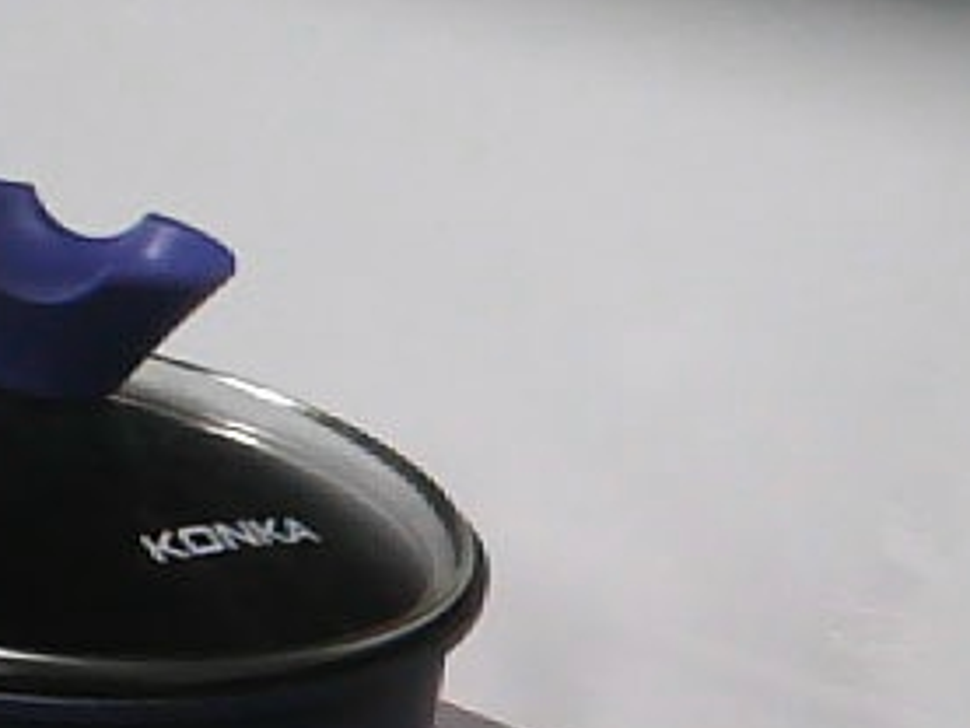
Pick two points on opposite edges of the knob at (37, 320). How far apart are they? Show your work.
Actual span ≈ 3.1 cm
Edges: (21, 393), (60, 226)
Apparent span = √((60 − 21)² + (393 − 226)²) = 171 px
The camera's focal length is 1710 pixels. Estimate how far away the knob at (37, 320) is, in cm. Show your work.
Depth = focal length × actual span / apparent span = 1710 × 3.1 / 171 = 31.0 cm
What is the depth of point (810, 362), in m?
0.533
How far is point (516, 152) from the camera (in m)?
0.559
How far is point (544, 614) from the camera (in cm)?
59.8
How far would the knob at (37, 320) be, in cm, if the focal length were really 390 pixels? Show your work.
Depth = focal length × actual span / apparent span = 390 × 3.1 / 171 = 7.1 cm
